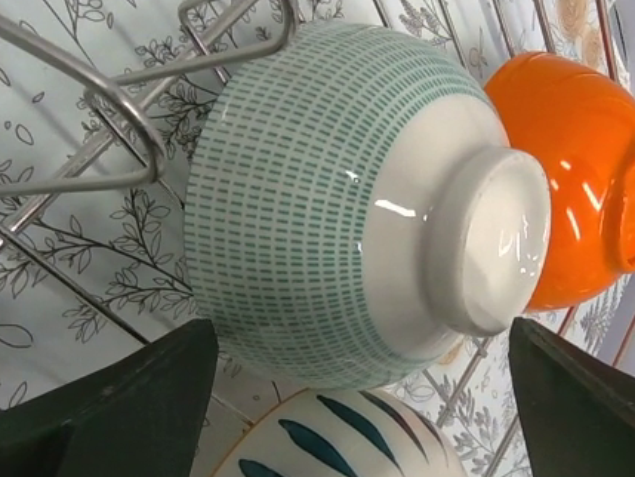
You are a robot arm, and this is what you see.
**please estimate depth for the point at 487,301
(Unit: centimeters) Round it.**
14 centimeters.

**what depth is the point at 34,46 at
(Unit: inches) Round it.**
6 inches.

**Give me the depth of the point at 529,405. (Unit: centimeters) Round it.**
13 centimeters.

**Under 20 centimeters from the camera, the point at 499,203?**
Yes.

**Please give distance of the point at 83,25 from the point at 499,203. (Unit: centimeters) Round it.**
11 centimeters.

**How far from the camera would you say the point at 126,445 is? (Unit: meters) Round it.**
0.10 meters.

